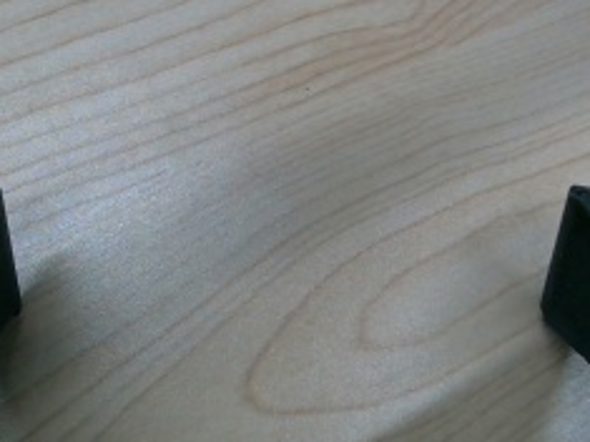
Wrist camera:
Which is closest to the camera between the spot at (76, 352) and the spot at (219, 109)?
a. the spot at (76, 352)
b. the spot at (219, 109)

a

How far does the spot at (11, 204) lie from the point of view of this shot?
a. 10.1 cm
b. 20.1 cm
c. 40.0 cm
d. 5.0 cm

a

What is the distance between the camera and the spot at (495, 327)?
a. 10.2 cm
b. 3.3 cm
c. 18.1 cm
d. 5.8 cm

a

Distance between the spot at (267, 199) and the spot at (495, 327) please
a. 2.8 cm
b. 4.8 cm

b

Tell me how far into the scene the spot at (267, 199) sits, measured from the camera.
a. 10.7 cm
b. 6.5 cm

a

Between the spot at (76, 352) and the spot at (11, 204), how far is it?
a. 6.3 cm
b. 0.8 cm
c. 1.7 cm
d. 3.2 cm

d

